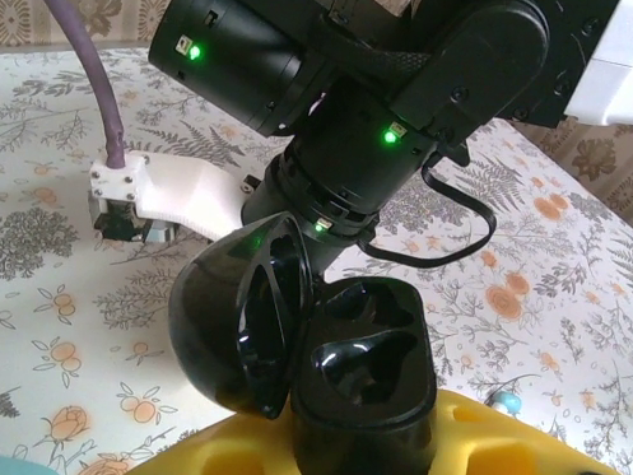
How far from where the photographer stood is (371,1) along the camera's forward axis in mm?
218

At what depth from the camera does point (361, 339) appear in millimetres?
78

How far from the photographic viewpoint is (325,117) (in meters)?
0.22

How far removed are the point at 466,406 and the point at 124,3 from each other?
0.59 meters

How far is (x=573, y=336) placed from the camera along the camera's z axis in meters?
0.48

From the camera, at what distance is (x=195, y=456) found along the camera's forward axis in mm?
70

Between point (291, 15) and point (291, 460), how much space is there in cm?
16.9

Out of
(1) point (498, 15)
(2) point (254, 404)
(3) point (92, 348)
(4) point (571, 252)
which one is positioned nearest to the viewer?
(2) point (254, 404)

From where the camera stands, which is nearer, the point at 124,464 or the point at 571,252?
the point at 124,464

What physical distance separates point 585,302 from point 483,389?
0.21 metres

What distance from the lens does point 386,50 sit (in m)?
0.20

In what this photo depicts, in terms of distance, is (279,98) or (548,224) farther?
(548,224)

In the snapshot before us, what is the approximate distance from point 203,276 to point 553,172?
0.74m

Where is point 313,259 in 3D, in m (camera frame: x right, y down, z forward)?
(-0.001, 0.011, 0.256)

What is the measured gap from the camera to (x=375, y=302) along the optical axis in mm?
98

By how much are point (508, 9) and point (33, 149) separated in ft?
1.24

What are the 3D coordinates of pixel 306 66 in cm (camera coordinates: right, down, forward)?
(-0.4, -6.9, 20.2)

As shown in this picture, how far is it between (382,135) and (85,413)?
0.23 m

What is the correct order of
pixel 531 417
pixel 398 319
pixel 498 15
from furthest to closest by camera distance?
pixel 531 417, pixel 498 15, pixel 398 319

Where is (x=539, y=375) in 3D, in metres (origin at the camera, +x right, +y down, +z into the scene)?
(0.199, 0.123, 0.425)

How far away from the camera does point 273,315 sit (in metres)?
0.08

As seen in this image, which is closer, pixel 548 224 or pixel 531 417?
pixel 531 417

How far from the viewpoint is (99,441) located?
282mm
